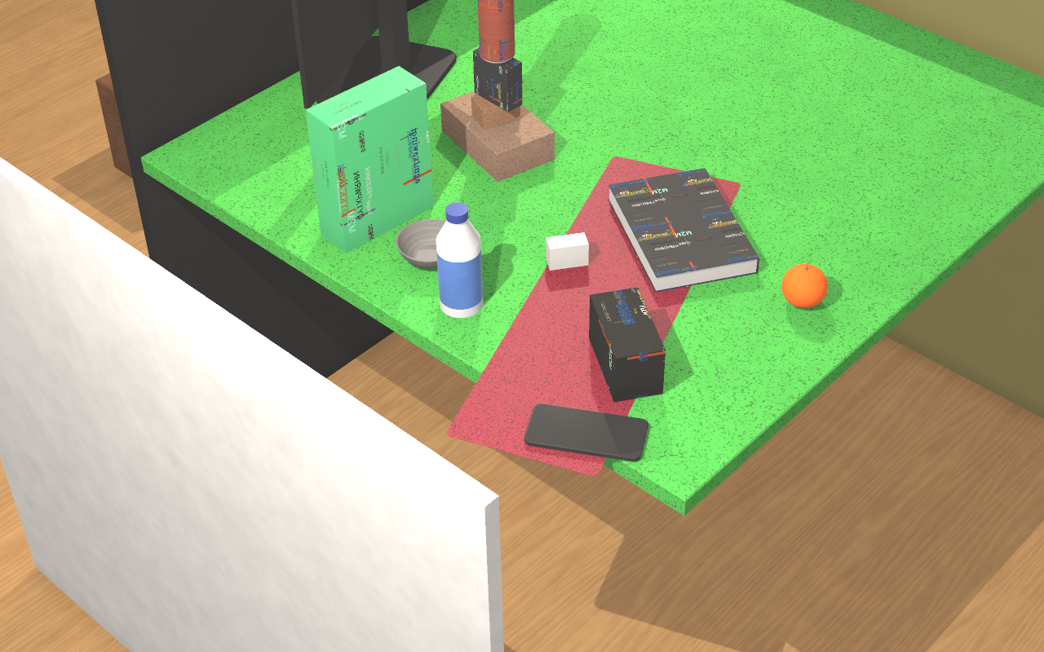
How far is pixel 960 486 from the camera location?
2.899m

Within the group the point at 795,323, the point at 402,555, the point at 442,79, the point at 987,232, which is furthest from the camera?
the point at 442,79

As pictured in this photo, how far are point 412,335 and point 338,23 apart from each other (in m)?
0.526

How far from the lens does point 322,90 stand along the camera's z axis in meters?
2.430

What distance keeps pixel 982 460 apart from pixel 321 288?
1245 mm

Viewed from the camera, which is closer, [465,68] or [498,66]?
[498,66]

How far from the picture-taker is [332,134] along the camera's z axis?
7.190ft

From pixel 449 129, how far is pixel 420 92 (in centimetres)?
26.4

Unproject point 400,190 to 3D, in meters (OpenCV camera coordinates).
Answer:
(-0.176, -0.196, 2.340)

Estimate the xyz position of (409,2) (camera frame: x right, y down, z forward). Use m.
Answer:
(-0.195, -0.563, 2.820)

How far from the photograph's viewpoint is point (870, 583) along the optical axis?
2.735m

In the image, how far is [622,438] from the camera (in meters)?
2.033

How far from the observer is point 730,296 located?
2.247 metres

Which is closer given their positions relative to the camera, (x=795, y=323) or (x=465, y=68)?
(x=795, y=323)

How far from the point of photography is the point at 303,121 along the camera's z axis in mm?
2581

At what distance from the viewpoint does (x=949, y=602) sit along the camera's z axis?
2703 mm

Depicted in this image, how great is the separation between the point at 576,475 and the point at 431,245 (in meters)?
0.746
